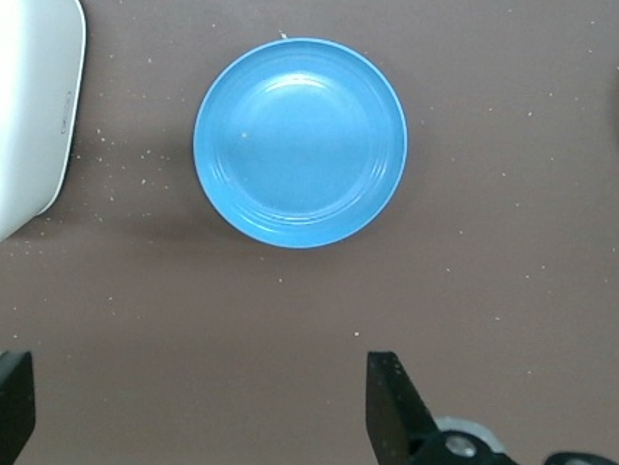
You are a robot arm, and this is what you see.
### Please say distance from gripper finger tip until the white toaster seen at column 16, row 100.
27.9 centimetres

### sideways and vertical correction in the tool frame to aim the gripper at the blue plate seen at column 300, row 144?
right 6.9 centimetres; up 3.4 centimetres

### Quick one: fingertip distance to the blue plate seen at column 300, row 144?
38.8 centimetres

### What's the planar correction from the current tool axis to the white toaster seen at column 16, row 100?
left 14.1 centimetres; up 7.6 centimetres

